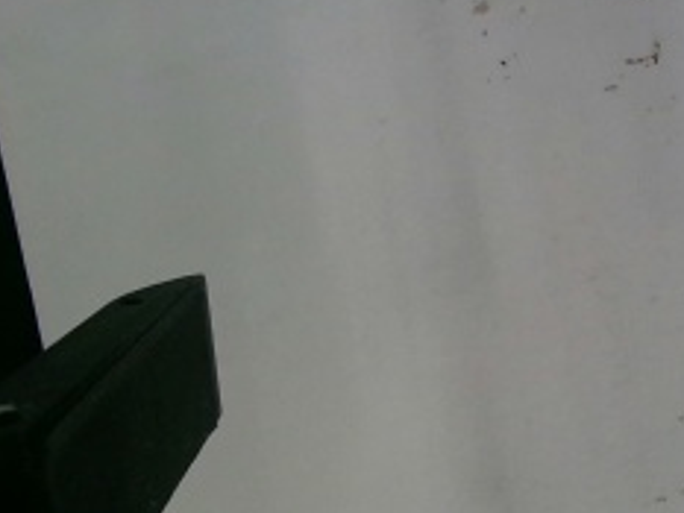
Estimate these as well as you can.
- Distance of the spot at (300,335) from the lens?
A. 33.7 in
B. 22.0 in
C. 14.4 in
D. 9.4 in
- D. 9.4 in
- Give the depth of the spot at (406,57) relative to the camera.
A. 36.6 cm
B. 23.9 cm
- B. 23.9 cm
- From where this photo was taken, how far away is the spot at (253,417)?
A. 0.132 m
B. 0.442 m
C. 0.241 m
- C. 0.241 m
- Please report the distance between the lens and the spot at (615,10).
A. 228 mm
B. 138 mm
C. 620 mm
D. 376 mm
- A. 228 mm
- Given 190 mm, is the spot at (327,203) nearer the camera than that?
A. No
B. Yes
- A. No
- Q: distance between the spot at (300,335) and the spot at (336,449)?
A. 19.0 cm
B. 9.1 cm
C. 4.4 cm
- C. 4.4 cm
